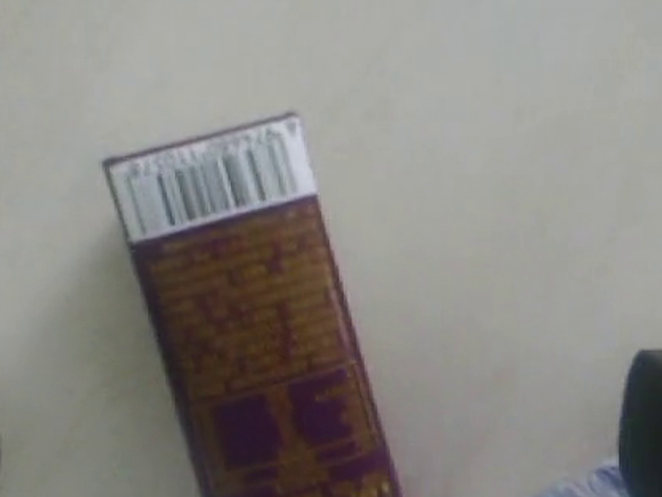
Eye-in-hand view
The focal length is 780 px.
- Does the gap between the lens and the table seen at x=570, y=109 exceed 0.32 m?
A: No B: Yes
- A
- Does the gap between the lens and the surface at x=441, y=77 exceed 0.32 m?
A: No B: Yes
- A
- Does the gap between the lens and the surface at x=584, y=50 exceed 0.1 m?
A: No B: Yes
- B
- Does the gap between the lens and the surface at x=584, y=177 exceed 0.32 m?
A: Yes B: No
- B
- Does the gap between the lens and the surface at x=296, y=171 exceed 0.066 m?
A: Yes B: No
- A
- Does the gap between the lens and the surface at x=330, y=442 exceed 0.055 m?
A: Yes B: No
- A
- Given 0.1 m, is the surface at x=142, y=485 nearer the camera than that?
A: No B: Yes
- A
